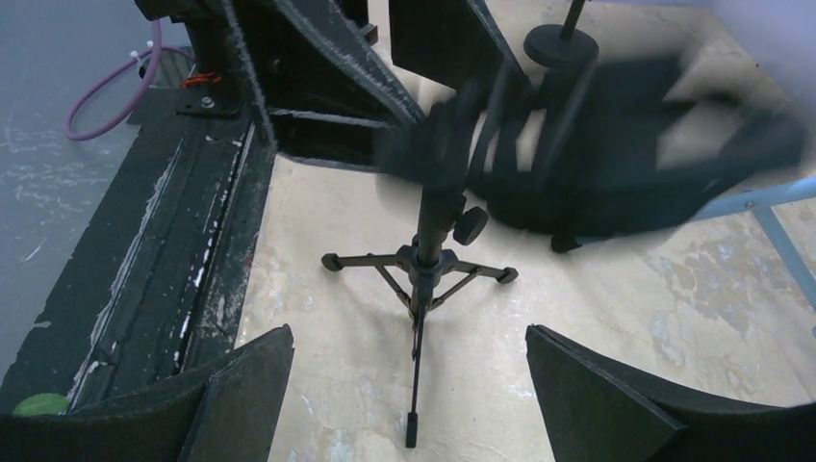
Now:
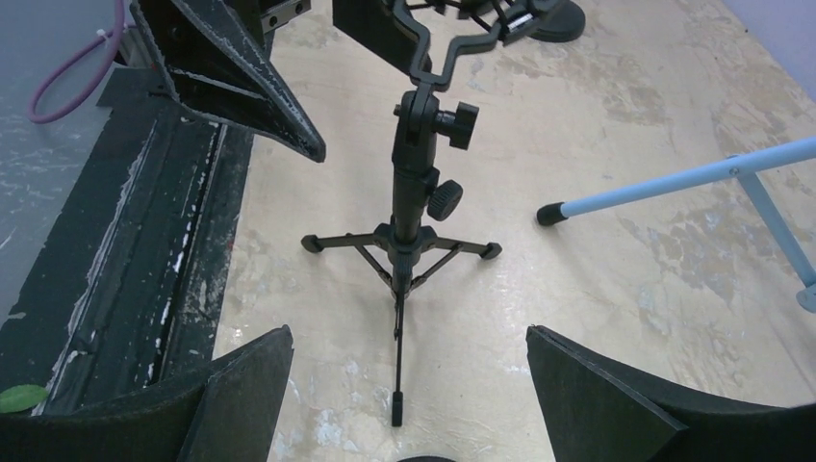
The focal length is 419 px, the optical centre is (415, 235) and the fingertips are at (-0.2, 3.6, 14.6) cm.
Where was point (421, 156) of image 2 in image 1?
[450, 183]
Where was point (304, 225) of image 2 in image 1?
[322, 245]
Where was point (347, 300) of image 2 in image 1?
[363, 320]
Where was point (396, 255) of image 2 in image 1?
[418, 277]
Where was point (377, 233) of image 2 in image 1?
[399, 254]
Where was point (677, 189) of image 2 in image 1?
[692, 220]
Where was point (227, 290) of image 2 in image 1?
[245, 306]
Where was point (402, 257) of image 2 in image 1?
[423, 279]
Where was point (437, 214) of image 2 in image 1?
[462, 238]
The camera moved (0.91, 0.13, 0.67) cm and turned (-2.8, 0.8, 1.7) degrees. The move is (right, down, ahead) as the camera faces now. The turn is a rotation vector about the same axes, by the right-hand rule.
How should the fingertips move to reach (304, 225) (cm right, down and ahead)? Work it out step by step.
Match in image 1: (322, 245)
Lens distortion: small
With the camera's turn undone = (322, 245) rotated by (2.8, -0.8, -1.7) degrees = (316, 227)
Parallax in x = 316 − 304 = 12 px
Pixels from centre = 316 − 415 = -99 px
Depth = (focal length × move right − pixels from centre × move ahead) ÷ parallax = (419 × 0.91 − (-99) × 0.67) ÷ 12 = (381.29 − (-66.33)) ÷ 12 = 447.62 ÷ 12 = 37.3 cm
Right of the camera = (x − centre x) × depth ÷ focal length = (304 − 415) × 37.3 ÷ 419 = -9.9 cm
Down from the camera = (y − centre y) × depth ÷ focal length = (225 − 235) × 37.3 ÷ 419 = -0.9 cm
Offset = (right, down, depth) − fingertips = (-9.9, -0.9, 37.3) − (-0.2, 3.6, 14.6) = (-9.7, -4.5, 22.7) cm
Between the fingers? no
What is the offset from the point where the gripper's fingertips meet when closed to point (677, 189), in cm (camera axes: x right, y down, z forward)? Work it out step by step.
Match in image 1: (692, 220)
Lens distortion: small
With the camera's turn undone = (692, 220) rotated by (2.8, -0.8, -1.7) degrees = (684, 192)
Parallax in x = 684 − 677 = 7 px, too small to triangulate
Estimated depth ≈ 30.5 cm
Right of the camera ≈ 19.3 cm
Down from the camera ≈ -3.5 cm
Offset = (right, down, depth) − fingertips = (19.3, -3.5, 30.5) − (-0.2, 3.6, 14.6) = (19.5, -7.1, 15.9) cm
Between the fingers? no
